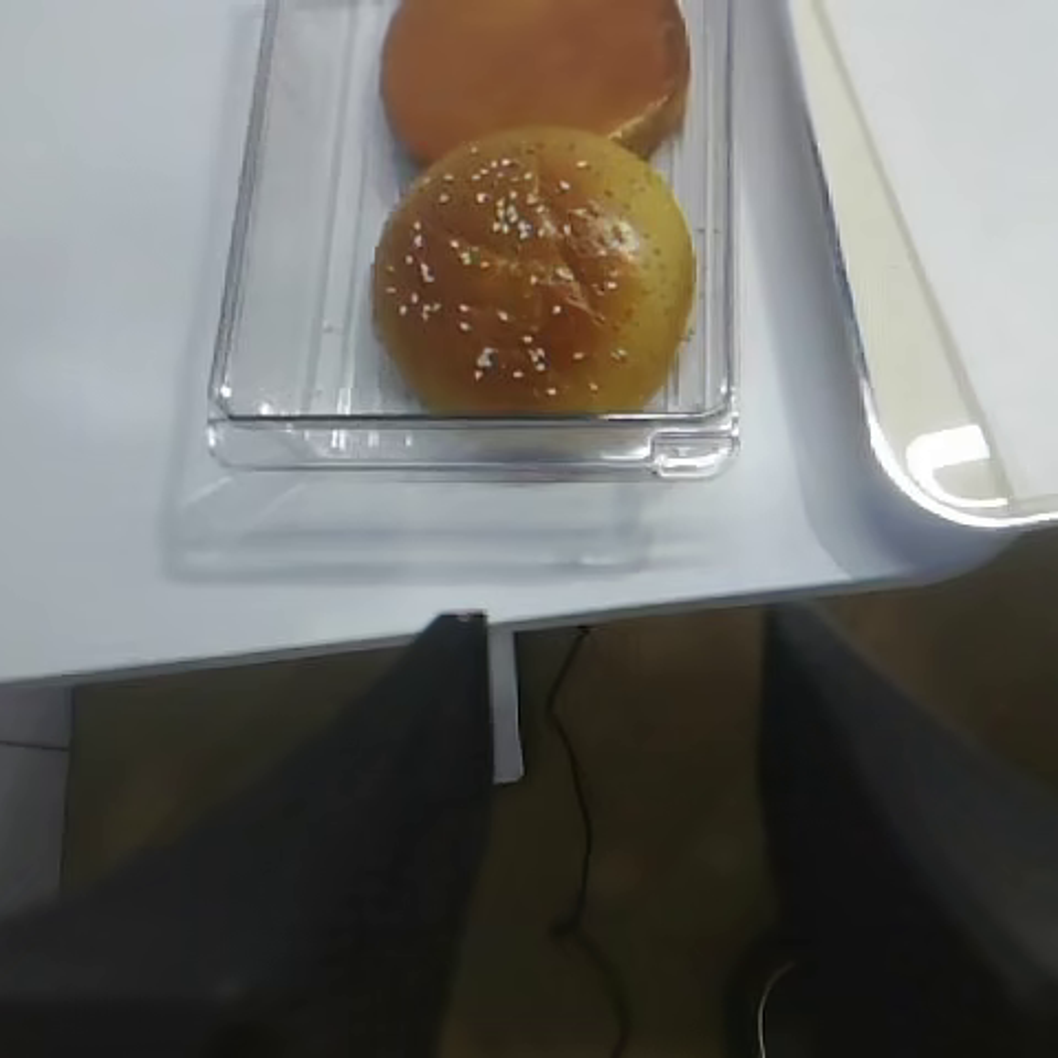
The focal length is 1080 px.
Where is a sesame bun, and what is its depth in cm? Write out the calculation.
Location: (536, 263)
Edge pixels: (375, 271), (695, 271)
Apparent size = 695 - 375 = 320 px
Real size ≈ 8.8 cm
Depth = focal length × real size / apparent size = 1080 × 8.8 / 320 = 29.7 cm
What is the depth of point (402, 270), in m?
0.29
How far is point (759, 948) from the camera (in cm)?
100.3
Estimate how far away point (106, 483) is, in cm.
32.4
